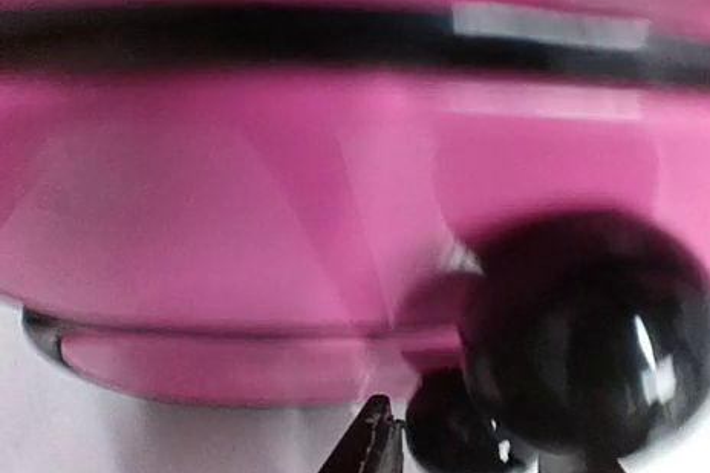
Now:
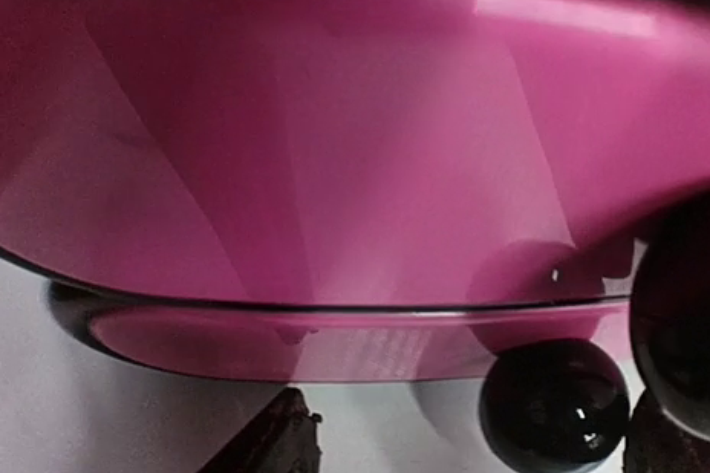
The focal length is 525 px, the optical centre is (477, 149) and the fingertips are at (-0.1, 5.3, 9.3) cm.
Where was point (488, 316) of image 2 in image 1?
[404, 337]
